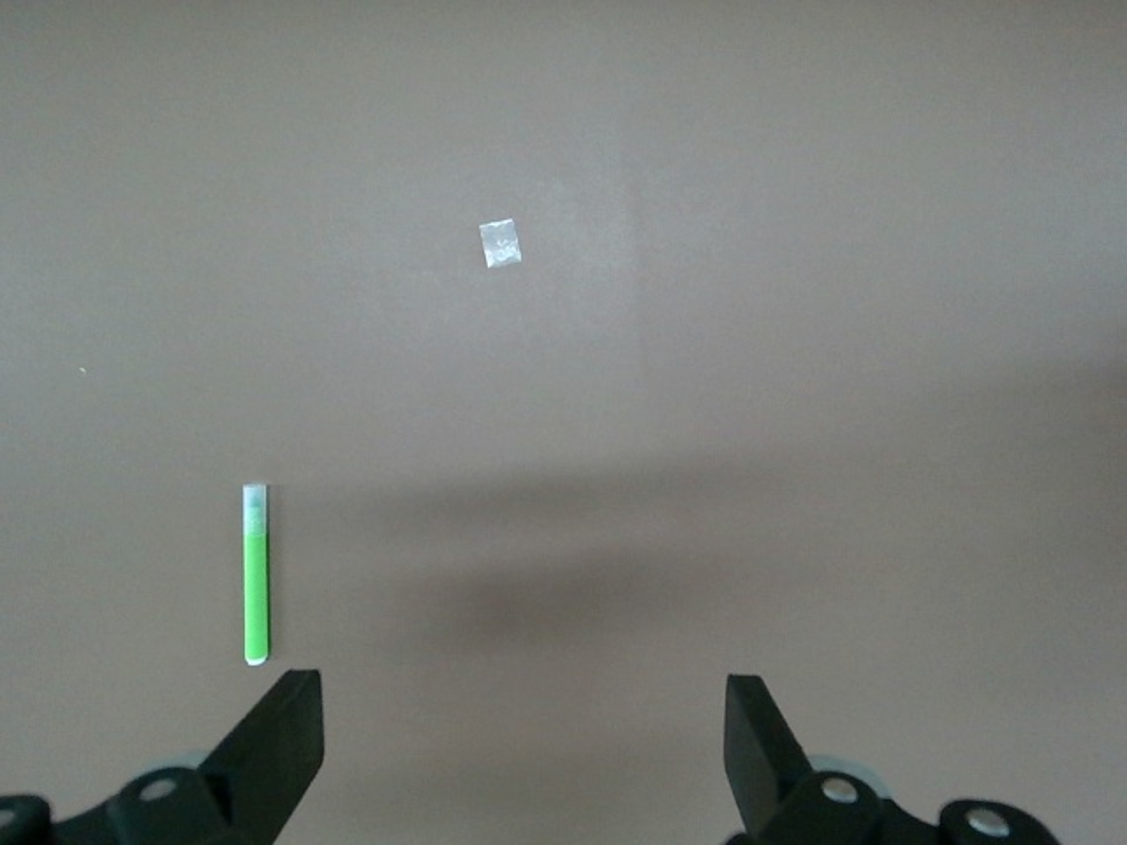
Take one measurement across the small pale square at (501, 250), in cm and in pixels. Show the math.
Physical size: about 3.2 cm
Opposite edges: (496, 220), (505, 267)
Size in the image = sqrt((505 - 496)^2 + (267 - 220)^2) = 48 px
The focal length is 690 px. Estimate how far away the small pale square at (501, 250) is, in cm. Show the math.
Distance from the camera = focal length * physical size / size in the image = 690 * 3.2 / 48 = 46.0 cm
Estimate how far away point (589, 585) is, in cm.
49.8
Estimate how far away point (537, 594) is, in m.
0.498
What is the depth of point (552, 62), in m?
0.450
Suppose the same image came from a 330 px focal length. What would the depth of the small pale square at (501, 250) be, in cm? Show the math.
Distance from the camera = focal length * physical size / size in the image = 330 * 3.2 / 48 = 22.0 cm
